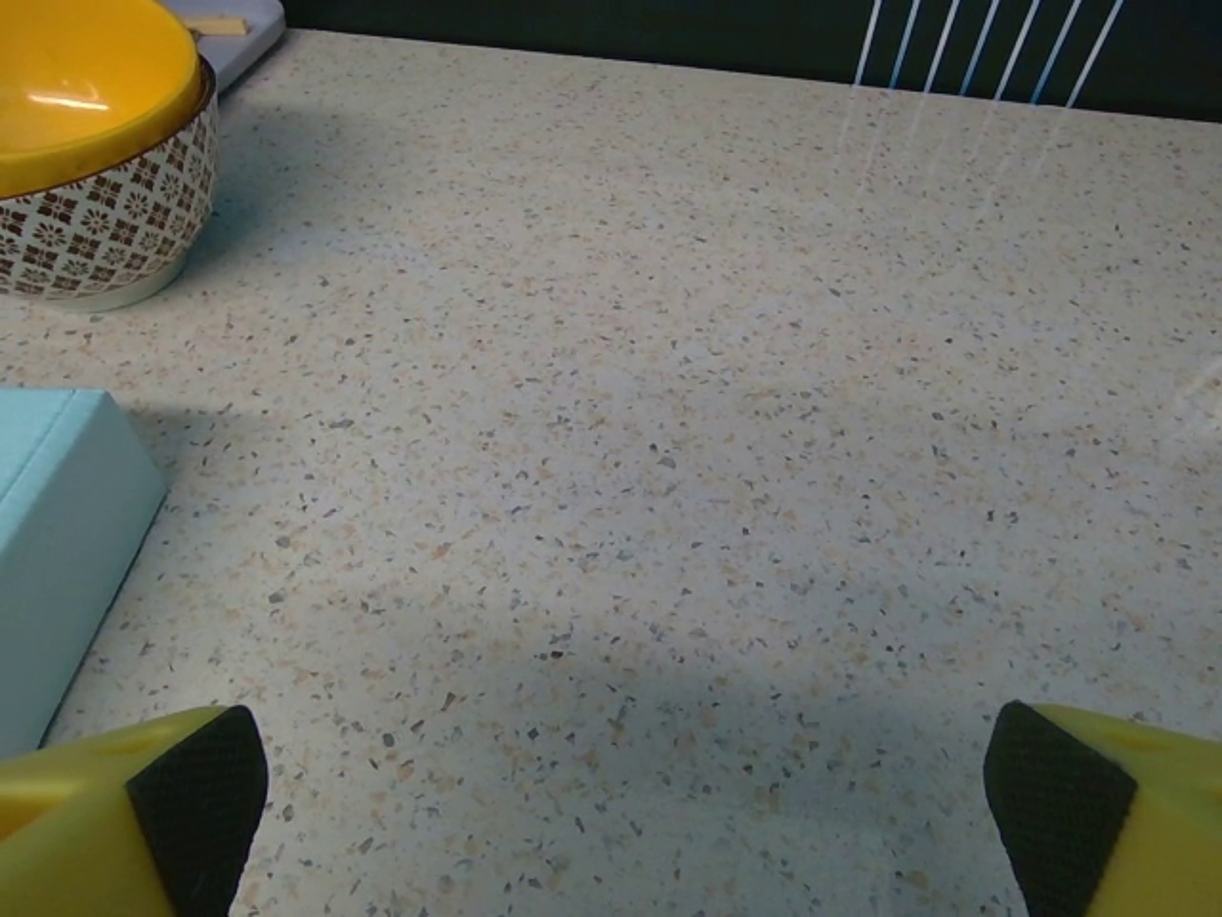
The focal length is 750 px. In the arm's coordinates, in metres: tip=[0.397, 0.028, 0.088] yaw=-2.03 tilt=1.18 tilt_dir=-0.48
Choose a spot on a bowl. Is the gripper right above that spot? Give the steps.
Bowl: pixel (96, 243)
Where the gripper would land: (608, 888)
Gap right in the picture ≈ -0.155 m
Gap up in the picture ≈ 0.163 m
Picture right, in the arm's axes = (cos(yaw), sin(yaw)) = (cos(-2.03), sin(-2.03)) = (-0.443, -0.896)
Picture up, in the arm's axes = (-sin(yaw), cos(yaw)) = (0.896, -0.443)
Move = gap right × picture right + gap up × picture up = -0.155 × (-0.443, -0.896) + 0.163 × (0.896, -0.443) = (0.215, 0.067) m
New position = tip + move = (0.397, 0.028) + (0.215, 0.067) = (0.612, 0.095) m
Length of the move = √(0.215² + 0.067²) = 0.225 m
Lined up (within 0.02 m)? 0.225 ≥ 0.02, so no
